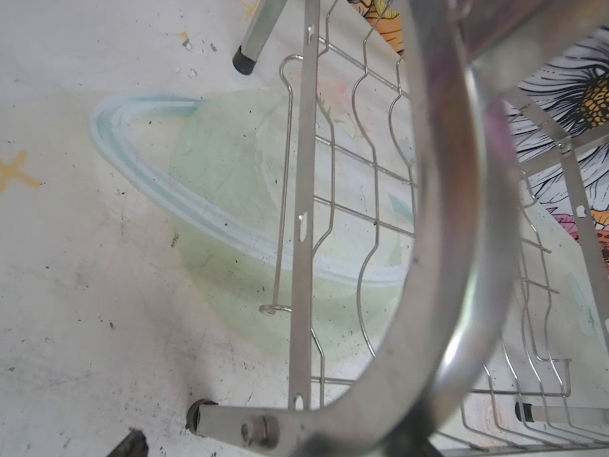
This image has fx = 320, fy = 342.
> If the dish rack at (468, 378) were pushed sideways toward the image's middle, would it go left or right?
Left
> If you guide a person sharing the camera's view toward the dish rack at (468, 378) by clock directions, with 12 straight ahead, is it closer to 3 o'clock or 9 o'clock?
3 o'clock
